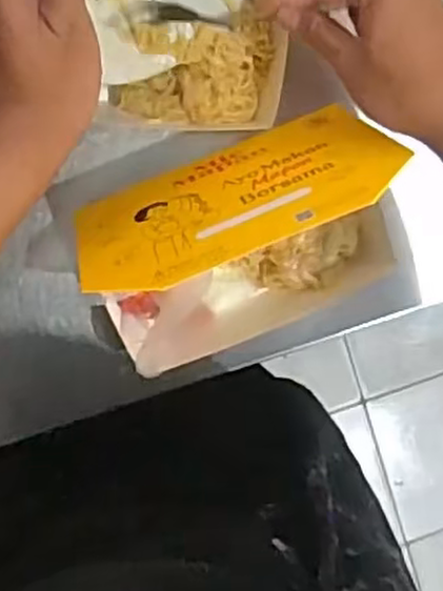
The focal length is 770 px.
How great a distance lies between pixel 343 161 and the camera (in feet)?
1.484

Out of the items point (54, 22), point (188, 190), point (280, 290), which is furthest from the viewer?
point (280, 290)

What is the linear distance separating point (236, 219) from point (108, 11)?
168 mm

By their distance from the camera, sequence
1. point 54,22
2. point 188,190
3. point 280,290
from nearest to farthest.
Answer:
point 54,22, point 188,190, point 280,290

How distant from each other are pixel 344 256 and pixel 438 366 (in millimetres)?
969

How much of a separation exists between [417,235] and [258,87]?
182 millimetres

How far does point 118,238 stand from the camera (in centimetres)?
46.8

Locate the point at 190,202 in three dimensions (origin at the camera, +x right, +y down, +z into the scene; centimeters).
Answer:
(-1.9, -5.9, 47.6)

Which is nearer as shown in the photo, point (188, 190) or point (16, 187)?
point (16, 187)

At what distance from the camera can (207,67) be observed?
1.723 feet

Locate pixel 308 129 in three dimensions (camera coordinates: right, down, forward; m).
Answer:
(0.060, -0.114, 0.515)

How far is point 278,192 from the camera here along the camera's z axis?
44.9cm

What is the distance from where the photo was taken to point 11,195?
1.347ft

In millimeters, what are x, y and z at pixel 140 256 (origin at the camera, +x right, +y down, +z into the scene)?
(-46, -24, 441)

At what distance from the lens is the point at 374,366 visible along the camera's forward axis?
5.037 ft

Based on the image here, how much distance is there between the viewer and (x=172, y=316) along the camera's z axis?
21.78 inches

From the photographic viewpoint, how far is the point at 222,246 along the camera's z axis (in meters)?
0.419

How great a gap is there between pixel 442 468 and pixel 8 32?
135.8 cm

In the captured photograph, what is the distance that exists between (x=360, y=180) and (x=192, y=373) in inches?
9.36

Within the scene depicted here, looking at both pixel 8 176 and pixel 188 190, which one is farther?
pixel 188 190

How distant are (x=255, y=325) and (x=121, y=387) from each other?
0.366ft

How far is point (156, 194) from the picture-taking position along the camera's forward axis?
1.666ft

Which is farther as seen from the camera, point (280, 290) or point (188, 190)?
point (280, 290)
